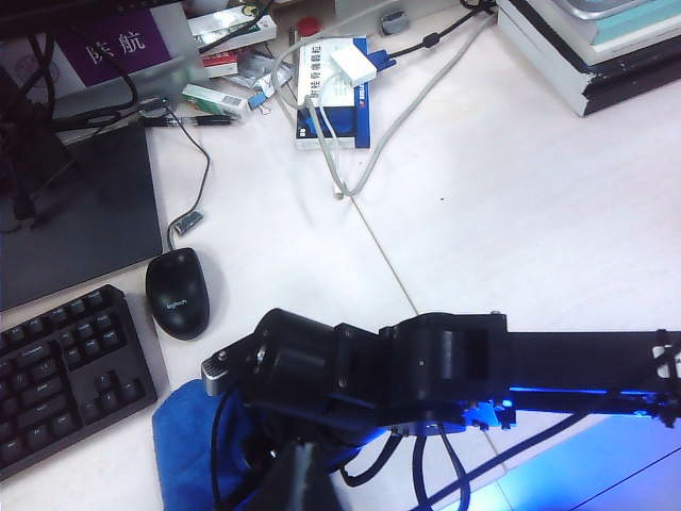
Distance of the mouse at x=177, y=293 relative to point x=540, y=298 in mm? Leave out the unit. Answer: 391
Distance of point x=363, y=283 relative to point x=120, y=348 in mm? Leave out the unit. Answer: 262
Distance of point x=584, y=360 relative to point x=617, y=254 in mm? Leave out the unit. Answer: 352
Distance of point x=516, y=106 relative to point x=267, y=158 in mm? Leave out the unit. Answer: 344
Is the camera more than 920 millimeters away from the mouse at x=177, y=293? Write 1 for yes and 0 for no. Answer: 0
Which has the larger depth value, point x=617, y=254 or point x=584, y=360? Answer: point x=617, y=254
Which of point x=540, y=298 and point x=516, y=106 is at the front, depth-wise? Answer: point x=540, y=298
